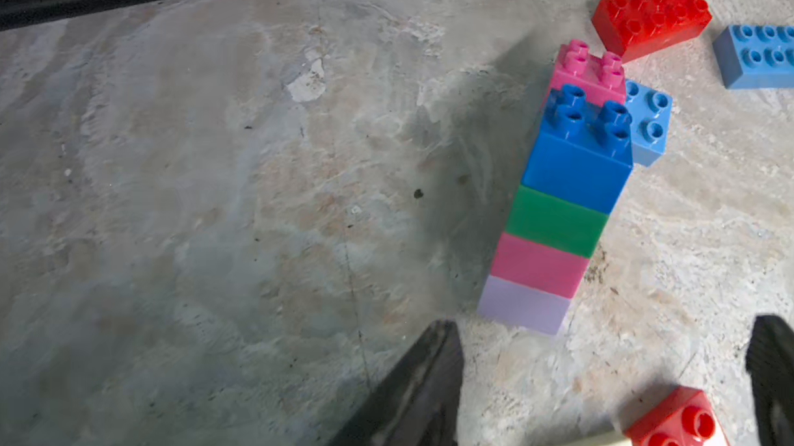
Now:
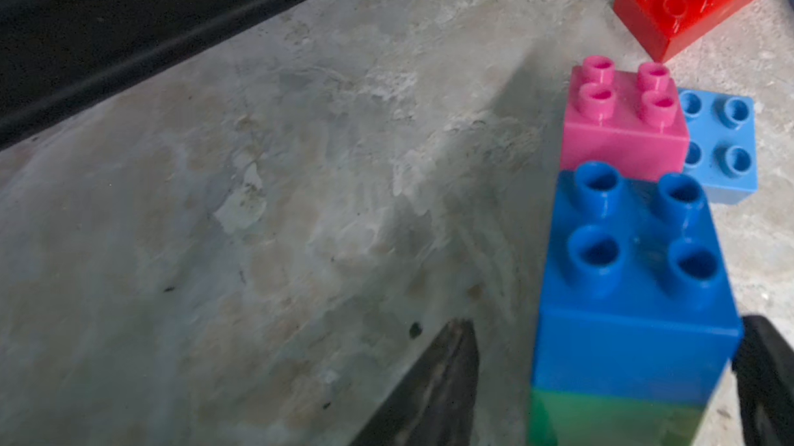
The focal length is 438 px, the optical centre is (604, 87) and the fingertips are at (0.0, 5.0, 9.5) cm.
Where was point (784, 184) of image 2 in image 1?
[683, 162]
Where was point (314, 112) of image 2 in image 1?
[368, 36]
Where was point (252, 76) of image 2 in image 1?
[326, 0]
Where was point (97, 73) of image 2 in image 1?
out of view
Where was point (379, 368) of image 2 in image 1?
[390, 211]
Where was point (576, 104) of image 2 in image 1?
[562, 61]
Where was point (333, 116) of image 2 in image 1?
[381, 42]
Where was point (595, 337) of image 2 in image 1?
[563, 154]
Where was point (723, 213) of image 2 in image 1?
[639, 170]
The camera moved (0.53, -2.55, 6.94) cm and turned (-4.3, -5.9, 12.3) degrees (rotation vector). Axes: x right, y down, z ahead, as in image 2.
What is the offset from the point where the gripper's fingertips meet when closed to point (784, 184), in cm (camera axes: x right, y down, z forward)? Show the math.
In image 1: (683, 162)
Lens distortion: small
Corrected for the turn = (683, 162) rotated by (4.3, 5.9, -12.3) degrees = (740, 107)
Parallax in y = 107 - 184 = -77 px
Pixels from centre = 107 - 87 = 20 px
Depth = (focal length * move down - pixels from centre * move ahead) / parallax = (438 * (-2.55) - 20 * 6.94) / (-77) = (-1116.9 - 138.8) / (-77) = -1255.7 / (-77) = 16.3 cm
Right of the camera ~ 6.8 cm
Down from the camera ~ 3.4 cm
Offset = (right, down, depth) - fingertips = (6.8, 3.4, 16.3) - (0.0, 5.0, 9.5) = (6.8, -1.6, 6.8) cm
Would closing now pinch that exact spot? no
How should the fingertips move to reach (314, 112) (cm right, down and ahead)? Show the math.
In image 1: (368, 36)
Lens distortion: small
Corrected for the turn = (368, 36) rotated by (4.3, 5.9, -12.3) degrees = (413, 51)
Parallax in x = 413 - 314 = 99 px
Pixels from centre = 413 - 604 = -191 px
Depth = (focal length * move right - pixels from centre * move ahead) / parallax = (438 * 0.53 - (-191) * 6.94) / 99 = (232.14 - (-1325.54)) / 99 = 1557.68 / 99 = 15.7 cm
Right of the camera = (x - centre x) * depth / focal length = (314 - 604) * 15.7 / 438 = -10.4 cm
Down from the camera = (y - centre y) * depth / focal length = (112 - 87) * 15.7 / 438 = 0.9 cm
Offset = (right, down, depth) - fingertips = (-10.4, 0.9, 15.7) - (0.0, 5.0, 9.5) = (-10.4, -4.1, 6.2) cm
Would closing now pinch that exact spot? no
